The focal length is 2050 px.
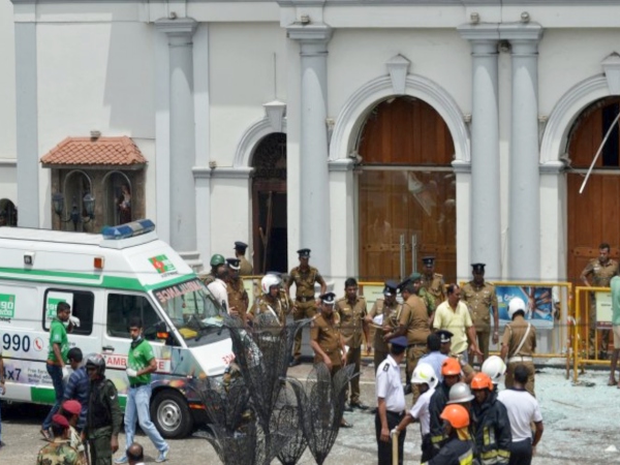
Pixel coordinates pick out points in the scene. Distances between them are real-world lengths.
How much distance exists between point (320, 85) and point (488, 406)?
10.9m

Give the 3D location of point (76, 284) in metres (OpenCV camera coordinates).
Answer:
(-2.72, 0.61, 23.85)

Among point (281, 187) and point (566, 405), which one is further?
point (281, 187)

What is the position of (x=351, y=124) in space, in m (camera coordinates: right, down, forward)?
(0.58, -1.51, 28.58)

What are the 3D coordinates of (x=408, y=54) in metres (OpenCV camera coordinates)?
(1.36, -2.46, 28.25)

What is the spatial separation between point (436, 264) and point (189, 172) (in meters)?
4.16

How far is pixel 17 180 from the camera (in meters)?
32.4

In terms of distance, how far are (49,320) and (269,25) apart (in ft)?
26.1

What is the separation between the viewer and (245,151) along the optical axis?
100 ft

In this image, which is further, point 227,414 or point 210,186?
point 210,186

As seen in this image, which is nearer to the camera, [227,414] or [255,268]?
[227,414]

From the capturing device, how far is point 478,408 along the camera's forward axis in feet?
60.0

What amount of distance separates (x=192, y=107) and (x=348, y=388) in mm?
7531

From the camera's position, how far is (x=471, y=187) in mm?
27973

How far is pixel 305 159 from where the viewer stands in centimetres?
2873

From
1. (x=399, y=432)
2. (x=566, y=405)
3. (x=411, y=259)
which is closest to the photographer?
(x=399, y=432)

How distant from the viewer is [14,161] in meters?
32.8

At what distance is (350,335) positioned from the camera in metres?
24.7

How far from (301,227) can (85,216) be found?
14.7 feet

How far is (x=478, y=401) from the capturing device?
60.0ft

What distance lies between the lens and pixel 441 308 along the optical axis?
24296mm

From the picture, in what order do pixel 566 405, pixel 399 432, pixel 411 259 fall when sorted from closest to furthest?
pixel 399 432, pixel 566 405, pixel 411 259

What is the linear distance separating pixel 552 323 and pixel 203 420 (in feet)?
19.2
